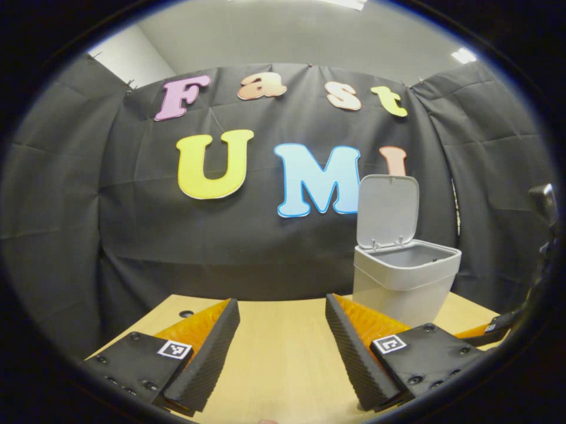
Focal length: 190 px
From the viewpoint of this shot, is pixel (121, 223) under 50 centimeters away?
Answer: Nope.
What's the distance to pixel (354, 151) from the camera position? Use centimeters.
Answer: 68.3 centimeters, roughly.
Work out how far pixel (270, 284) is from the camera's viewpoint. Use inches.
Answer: 27.9 inches, roughly.
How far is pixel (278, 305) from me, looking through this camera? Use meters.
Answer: About 0.664 meters from the camera.
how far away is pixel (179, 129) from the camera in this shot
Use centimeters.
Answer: 68.5 centimeters, roughly.
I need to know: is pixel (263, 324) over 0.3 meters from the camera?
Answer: Yep.
